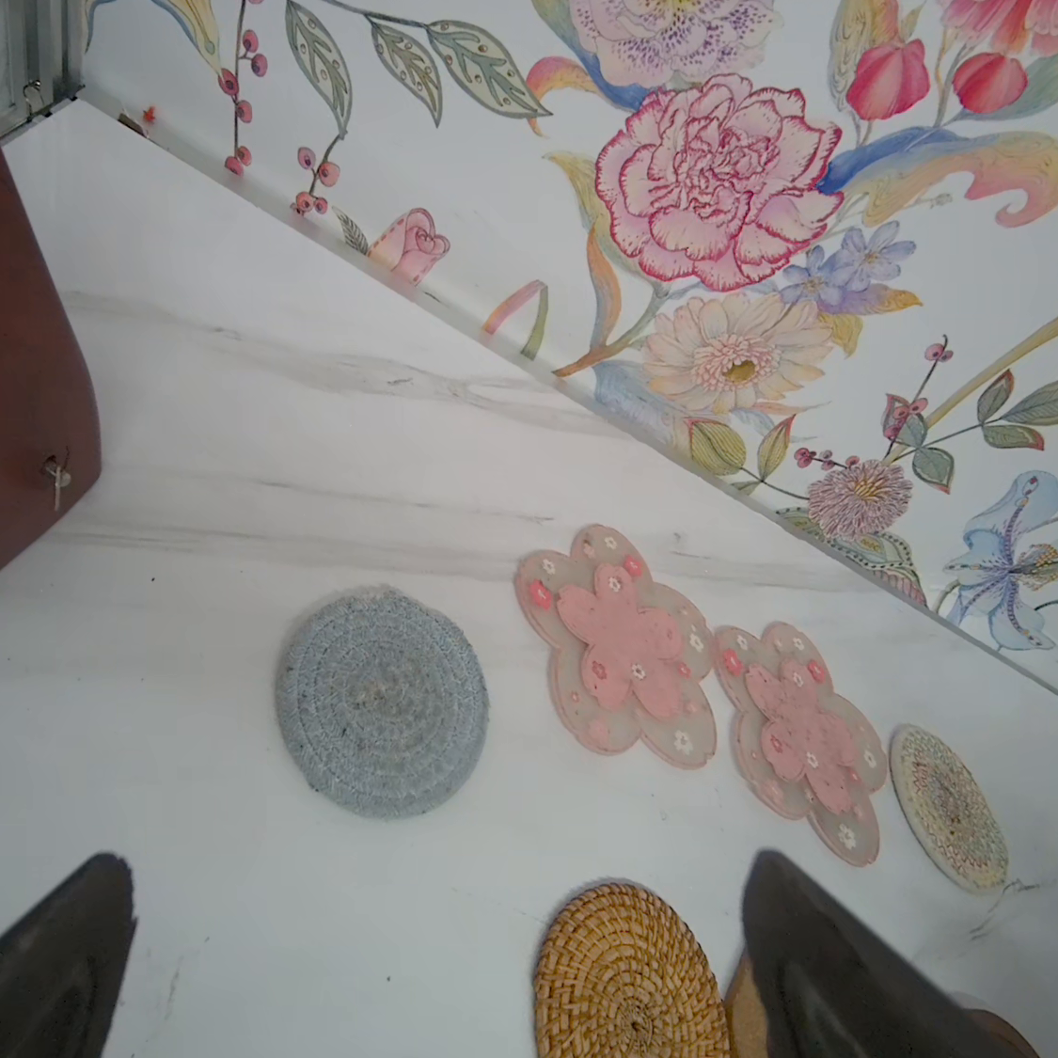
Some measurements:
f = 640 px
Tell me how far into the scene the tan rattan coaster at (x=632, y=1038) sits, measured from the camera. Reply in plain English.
That's 28.2 cm.
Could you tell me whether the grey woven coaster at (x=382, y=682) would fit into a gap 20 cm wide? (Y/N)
Y
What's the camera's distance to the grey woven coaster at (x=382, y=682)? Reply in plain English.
About 31.1 cm from the camera.
